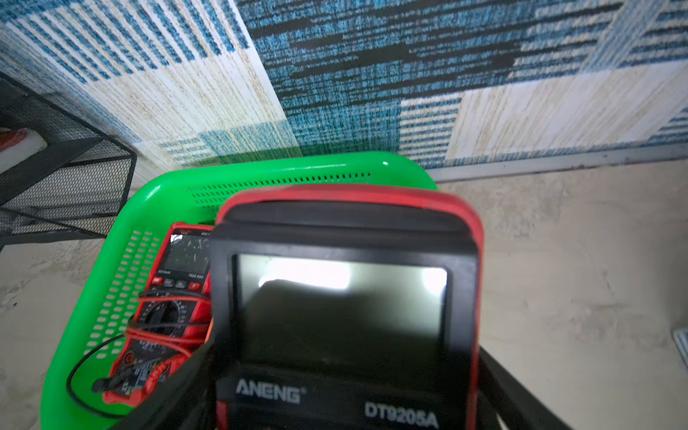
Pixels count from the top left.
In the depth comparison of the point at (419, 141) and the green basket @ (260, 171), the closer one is the green basket @ (260, 171).
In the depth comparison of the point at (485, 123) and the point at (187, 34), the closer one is the point at (187, 34).
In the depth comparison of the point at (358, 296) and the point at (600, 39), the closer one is the point at (358, 296).
